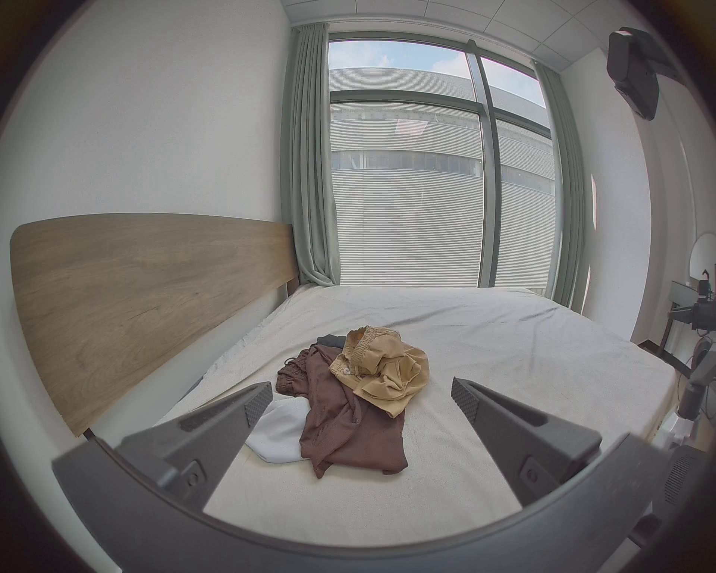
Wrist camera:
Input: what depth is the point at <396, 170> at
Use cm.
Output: 141.0 cm
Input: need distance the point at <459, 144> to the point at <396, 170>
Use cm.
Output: 65.2 cm
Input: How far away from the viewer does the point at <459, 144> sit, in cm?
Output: 132.1 cm
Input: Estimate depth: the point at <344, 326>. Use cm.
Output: 82.3 cm
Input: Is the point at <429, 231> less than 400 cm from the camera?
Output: yes
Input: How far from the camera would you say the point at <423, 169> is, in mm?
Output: 1398 mm
